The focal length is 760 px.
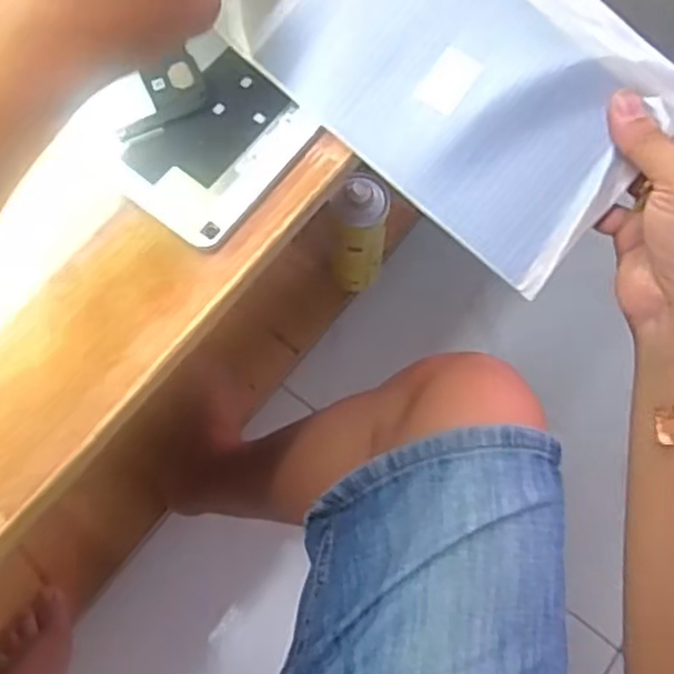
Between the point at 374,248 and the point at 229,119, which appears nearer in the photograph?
the point at 229,119

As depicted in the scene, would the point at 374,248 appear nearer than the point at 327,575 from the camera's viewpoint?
No

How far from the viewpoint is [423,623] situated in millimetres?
475

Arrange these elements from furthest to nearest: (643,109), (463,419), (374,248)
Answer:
(374,248) > (463,419) > (643,109)

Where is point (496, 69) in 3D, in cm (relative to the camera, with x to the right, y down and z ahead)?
(8.0, -13.4, 36.8)

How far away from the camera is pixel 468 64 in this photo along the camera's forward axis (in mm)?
370

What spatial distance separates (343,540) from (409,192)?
0.862ft

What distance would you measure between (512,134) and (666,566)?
216 millimetres

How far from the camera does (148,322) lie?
0.37m

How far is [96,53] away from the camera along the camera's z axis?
0.25 metres

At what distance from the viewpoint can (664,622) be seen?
1.162 ft

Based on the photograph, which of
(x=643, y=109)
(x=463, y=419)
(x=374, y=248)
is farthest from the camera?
(x=374, y=248)

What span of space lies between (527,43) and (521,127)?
1.59 inches

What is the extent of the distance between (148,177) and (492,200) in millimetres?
178

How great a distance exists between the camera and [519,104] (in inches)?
14.68

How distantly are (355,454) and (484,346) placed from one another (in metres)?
0.55

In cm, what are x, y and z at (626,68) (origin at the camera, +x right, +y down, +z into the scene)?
(14.4, -13.4, 36.7)

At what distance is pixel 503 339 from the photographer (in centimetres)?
105.6

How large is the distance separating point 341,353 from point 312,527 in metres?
0.55

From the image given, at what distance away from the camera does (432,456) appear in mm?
503

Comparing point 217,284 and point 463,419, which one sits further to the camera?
point 463,419

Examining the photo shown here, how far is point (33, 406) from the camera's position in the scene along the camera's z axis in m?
0.36

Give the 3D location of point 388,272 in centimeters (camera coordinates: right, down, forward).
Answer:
(7.4, -9.6, 109.4)
